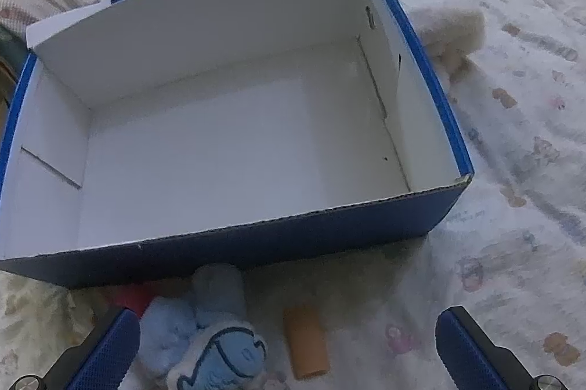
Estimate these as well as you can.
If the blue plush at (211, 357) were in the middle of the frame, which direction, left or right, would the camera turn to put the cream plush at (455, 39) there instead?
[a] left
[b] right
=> [b]
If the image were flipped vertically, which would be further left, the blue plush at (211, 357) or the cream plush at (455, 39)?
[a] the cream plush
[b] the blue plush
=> [b]
